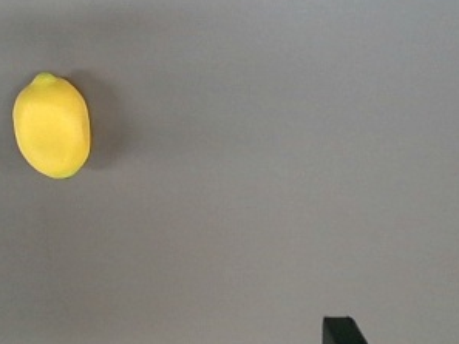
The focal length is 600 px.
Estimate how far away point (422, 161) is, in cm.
53.4
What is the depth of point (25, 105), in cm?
48.4
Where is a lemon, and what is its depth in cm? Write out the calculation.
Pixel: (50, 105)
Edges: (46, 72), (57, 178)
Apparent span = sqrt((57 - 46)^2 + (178 - 72)^2) = 107 px
Actual span ≈ 8.9 cm
Distance from the camera = focal length * actual span / apparent span = 600 * 8.9 / 107 = 49.9 cm
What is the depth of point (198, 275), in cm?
56.8
